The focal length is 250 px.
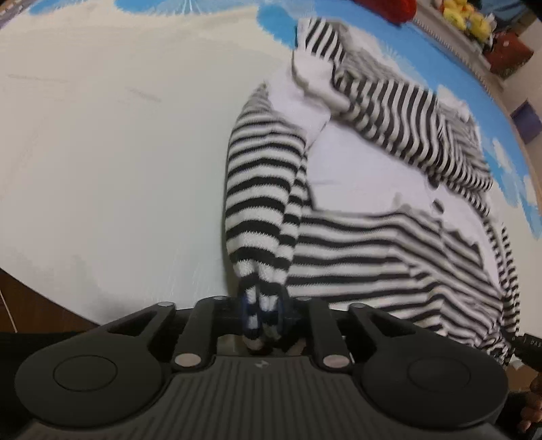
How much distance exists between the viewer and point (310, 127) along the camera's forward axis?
0.238 meters

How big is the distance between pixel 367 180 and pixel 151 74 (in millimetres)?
260

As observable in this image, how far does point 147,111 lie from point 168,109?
0.071 ft

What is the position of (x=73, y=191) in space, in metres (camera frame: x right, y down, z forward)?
(-0.161, -0.029, 0.165)

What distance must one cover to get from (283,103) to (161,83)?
0.133 m

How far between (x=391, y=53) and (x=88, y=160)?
0.644m

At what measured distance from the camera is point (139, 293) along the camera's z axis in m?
0.160

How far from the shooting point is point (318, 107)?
25.7cm

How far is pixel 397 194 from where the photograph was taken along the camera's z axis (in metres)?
0.246

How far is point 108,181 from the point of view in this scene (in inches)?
6.92

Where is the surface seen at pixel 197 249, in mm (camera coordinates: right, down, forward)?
(-50, 17, 182)

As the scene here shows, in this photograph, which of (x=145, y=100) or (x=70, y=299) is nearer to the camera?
(x=70, y=299)

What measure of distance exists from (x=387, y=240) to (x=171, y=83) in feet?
0.885

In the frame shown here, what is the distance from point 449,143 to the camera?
286 mm

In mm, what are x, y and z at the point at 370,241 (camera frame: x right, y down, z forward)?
(93, 13, 209)

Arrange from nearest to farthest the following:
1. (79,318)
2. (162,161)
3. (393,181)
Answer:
1. (79,318)
2. (162,161)
3. (393,181)

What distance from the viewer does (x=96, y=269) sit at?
0.156 meters

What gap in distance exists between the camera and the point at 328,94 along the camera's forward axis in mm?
255

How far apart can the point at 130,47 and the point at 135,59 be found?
34mm

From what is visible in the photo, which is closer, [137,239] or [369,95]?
[137,239]

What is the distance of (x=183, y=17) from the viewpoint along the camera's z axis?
0.897 ft

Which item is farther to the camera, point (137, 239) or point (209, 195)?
point (209, 195)

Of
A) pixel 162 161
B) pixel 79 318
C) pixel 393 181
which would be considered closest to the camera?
pixel 79 318
